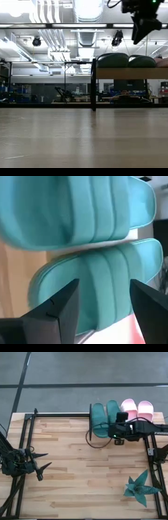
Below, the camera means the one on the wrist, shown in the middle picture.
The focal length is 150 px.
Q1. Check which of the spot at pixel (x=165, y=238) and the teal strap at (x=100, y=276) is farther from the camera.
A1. spot at pixel (x=165, y=238)

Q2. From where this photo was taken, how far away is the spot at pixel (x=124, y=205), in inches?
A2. 6.6

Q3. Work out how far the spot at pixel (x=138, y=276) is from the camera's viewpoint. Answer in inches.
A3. 7.5

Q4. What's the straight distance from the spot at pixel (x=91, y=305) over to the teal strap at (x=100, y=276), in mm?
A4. 33

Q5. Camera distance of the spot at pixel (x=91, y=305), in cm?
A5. 16.8

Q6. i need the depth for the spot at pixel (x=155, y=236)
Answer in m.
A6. 2.366

